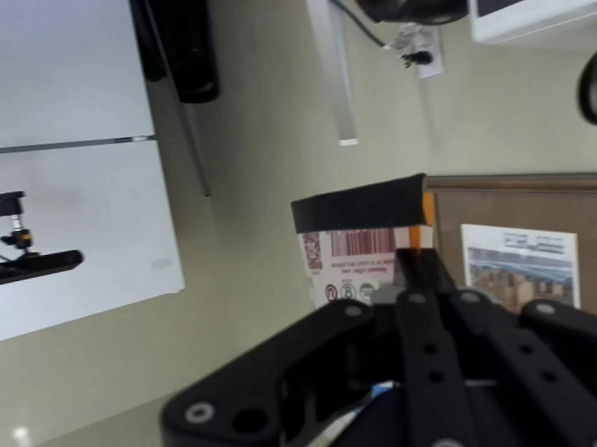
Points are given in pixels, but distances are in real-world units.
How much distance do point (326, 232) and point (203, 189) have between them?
2.39m

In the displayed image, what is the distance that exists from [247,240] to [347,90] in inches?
56.71

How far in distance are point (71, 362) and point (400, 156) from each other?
1886 mm

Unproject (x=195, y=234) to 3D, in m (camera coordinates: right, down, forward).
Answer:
(-0.554, 0.059, 2.525)

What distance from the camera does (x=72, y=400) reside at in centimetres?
224.5

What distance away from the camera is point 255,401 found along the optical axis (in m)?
0.09

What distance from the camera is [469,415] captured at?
0.243ft

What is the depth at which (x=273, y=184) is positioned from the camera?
71.84 inches

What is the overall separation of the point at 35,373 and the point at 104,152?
132.6cm

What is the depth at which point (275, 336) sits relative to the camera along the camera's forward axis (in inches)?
4.29

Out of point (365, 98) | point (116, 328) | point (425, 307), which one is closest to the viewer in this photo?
point (425, 307)

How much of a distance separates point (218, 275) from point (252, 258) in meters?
0.46

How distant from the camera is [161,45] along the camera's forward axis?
187.0 cm

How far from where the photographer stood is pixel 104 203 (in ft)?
4.53

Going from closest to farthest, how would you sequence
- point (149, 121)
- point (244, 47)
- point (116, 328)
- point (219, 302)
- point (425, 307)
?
point (425, 307) → point (149, 121) → point (244, 47) → point (116, 328) → point (219, 302)

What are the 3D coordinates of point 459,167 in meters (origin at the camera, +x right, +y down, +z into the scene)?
(0.361, -0.125, 0.996)

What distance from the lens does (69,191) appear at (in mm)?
1322

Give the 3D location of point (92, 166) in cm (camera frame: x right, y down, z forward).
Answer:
(-58.1, -16.2, 134.7)

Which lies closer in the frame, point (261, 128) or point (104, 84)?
point (104, 84)

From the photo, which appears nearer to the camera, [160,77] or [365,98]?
[365,98]

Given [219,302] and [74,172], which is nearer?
[74,172]

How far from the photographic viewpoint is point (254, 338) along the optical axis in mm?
2580

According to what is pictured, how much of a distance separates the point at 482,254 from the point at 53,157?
1141 mm
